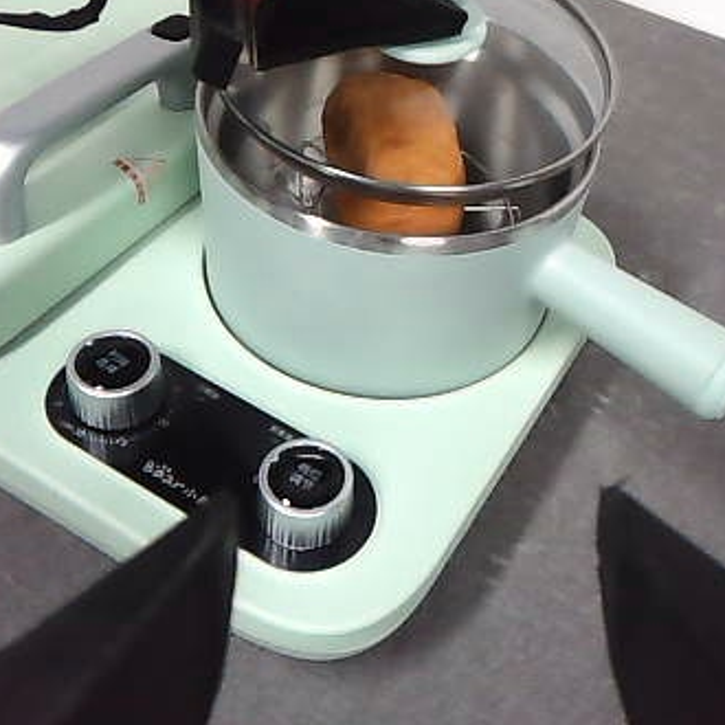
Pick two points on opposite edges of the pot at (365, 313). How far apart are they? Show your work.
True size ~ 14.4 cm
Edges: (255, 351), (587, 190)
Size in the image = sqrt((587 - 255)**2 + (351 - 190)**2) = 369 px
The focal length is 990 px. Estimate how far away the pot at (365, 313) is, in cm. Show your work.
Distance = focal length * true size / size in the image = 990 * 14.4 / 369 = 38.6 cm
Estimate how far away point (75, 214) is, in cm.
39.6
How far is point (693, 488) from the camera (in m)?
0.446
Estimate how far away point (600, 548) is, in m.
0.119
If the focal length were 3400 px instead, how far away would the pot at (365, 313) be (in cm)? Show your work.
Distance = focal length * true size / size in the image = 3400 * 14.4 / 369 = 132.7 cm
